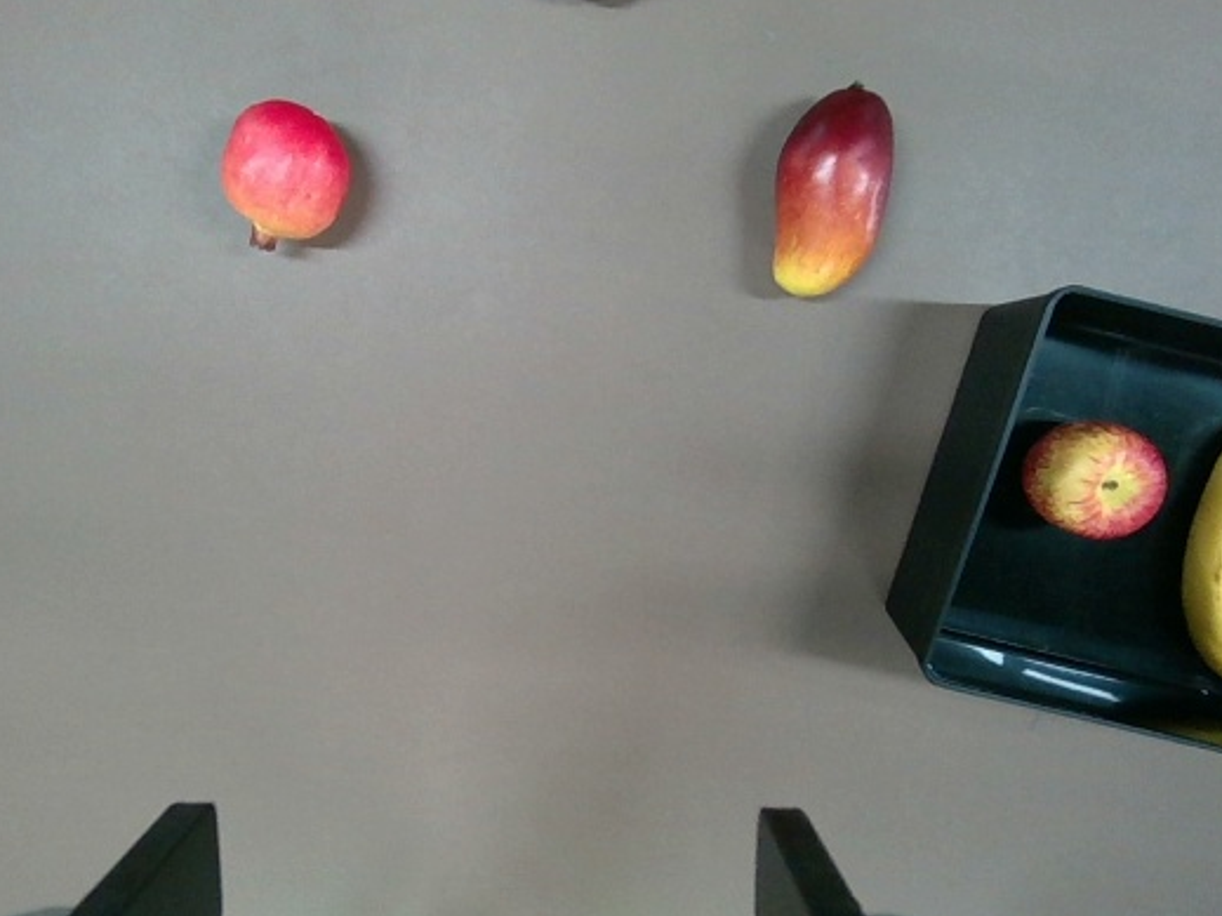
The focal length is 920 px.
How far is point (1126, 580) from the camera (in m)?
0.634
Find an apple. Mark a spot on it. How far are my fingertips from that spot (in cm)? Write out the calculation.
Where the fingertips would meet: pixel (487, 856), depth ≈ 16.4 cm
Apple: pixel (1093, 476), depth ≈ 55.0 cm
Forward = object depth − fingertip depth = 55.0 − 16.4 = 38.6 cm
Right of the fingertips ≈ 34.4 cm
Down from the fingertips ≈ -8.3 cm
Distance = √(forward² + right² + down²) = √(38.6² + 34.4² + (-8.3)²) = 52.4 cm
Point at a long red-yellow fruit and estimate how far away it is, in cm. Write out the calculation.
Location: (837, 149)
Opposite edges: (819, 296), (844, 90)
Apparent size = √((844 − 819)² + (296 − 90)²) = 208 px
Actual size ≈ 11.8 cm
Distance from the camera = focal length × actual size ÷ apparent size = 920 × 11.8 ÷ 208 = 52.2 cm
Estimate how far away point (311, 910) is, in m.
0.715
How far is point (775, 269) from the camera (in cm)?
56.9
